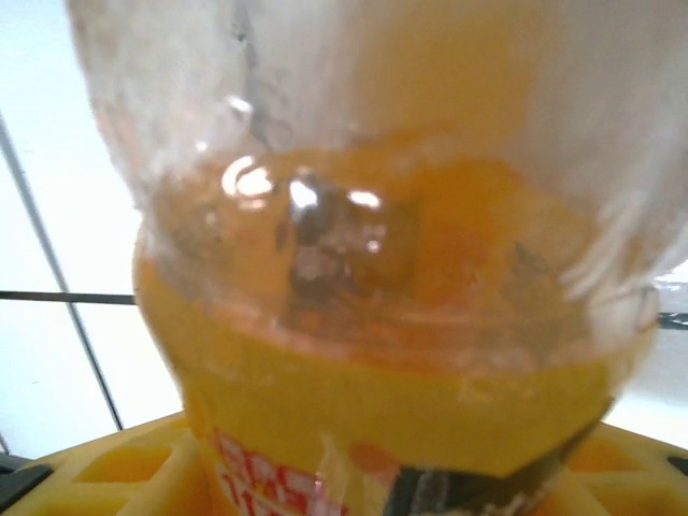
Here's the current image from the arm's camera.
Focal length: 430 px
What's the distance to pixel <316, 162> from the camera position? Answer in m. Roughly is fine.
0.11 meters.
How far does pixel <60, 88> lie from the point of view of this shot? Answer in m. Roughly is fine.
0.12 meters.
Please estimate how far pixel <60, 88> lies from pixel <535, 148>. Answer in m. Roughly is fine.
0.13 meters.
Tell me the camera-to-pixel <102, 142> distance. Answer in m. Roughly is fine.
0.13 meters.
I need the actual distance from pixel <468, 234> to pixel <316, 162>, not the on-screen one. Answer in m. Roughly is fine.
0.04 meters.
